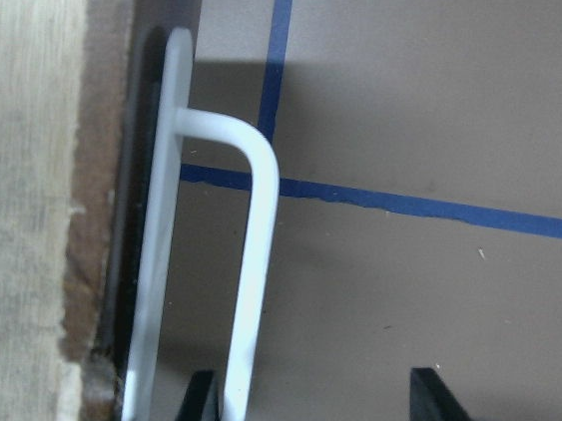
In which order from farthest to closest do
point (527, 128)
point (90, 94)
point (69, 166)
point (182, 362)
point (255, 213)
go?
point (182, 362), point (527, 128), point (69, 166), point (255, 213), point (90, 94)

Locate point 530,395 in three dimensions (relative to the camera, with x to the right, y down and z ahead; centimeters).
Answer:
(12.6, 9.4, 23.2)

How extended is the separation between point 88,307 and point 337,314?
6.67 inches

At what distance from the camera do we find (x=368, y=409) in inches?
9.69

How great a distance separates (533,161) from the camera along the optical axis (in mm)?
226

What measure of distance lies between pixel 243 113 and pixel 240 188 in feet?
0.131

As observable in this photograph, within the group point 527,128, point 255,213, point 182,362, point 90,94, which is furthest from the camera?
point 182,362

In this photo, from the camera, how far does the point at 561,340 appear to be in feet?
0.749

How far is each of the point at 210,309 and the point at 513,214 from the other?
16.6cm

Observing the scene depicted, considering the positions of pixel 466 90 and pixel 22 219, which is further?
pixel 466 90

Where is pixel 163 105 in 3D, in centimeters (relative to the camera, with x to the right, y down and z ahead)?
(-2.8, -2.5, 11.0)

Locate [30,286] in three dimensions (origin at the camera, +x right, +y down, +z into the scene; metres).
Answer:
(-0.084, 0.026, 0.154)

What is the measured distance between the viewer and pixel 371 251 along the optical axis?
0.241m

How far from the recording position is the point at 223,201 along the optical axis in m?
0.253

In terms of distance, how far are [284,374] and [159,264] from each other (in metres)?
0.158

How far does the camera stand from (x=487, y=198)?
0.230m

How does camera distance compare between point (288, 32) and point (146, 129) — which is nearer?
point (146, 129)

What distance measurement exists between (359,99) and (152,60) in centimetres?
15.4

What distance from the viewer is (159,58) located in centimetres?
10.6

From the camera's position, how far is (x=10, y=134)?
0.149 metres

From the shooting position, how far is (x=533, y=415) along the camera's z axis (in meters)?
0.232

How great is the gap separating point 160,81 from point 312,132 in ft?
0.466

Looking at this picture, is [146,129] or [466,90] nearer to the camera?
[146,129]
